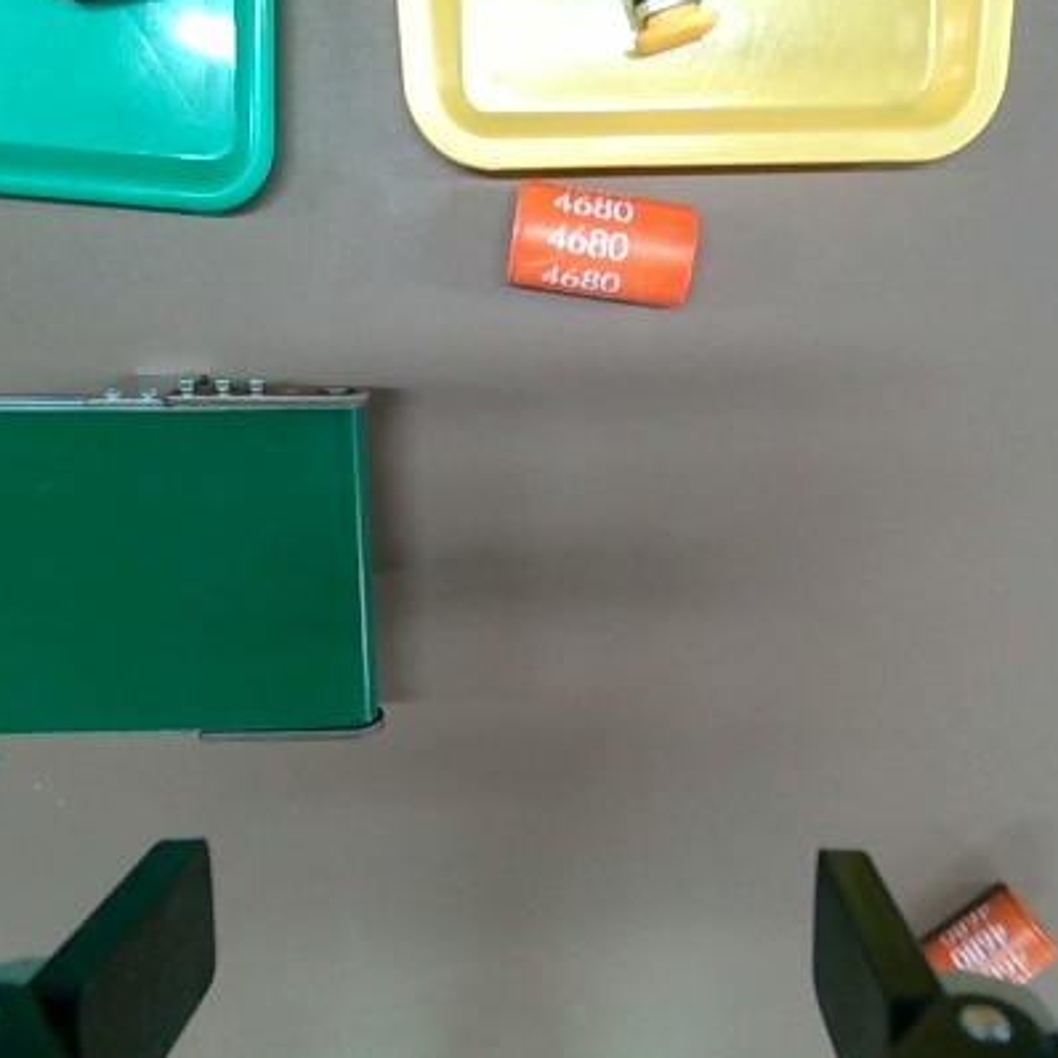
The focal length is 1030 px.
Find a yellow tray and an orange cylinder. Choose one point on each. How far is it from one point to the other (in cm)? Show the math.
Yellow tray: at (859, 49), depth ≈ 47.1 cm
Orange cylinder: at (588, 243), depth ≈ 45.8 cm
Offset across the image ≈ 15.6 cm
Depth offset = 47.1 − 45.8 = 1.3 cm
Total distance = √(offset across the image² + depth offset²) = √(15.6² + 1.3²) = 15.7 cm
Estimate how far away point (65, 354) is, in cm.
48.3
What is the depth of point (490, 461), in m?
0.512
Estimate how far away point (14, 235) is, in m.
0.466
